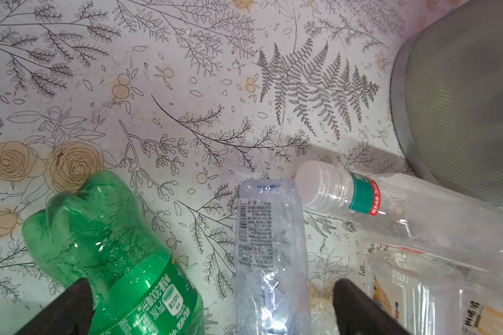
> Seen from the wrist camera, is moving the green bottle seen at (88, 237) toward the white-capped bottle seen at (428, 219) a move to the right or to the left?
right
> Answer farther or closer: relative to the camera, which way must the green bottle seen at (88, 237) move to reach the white-capped bottle seen at (428, 219)?
farther
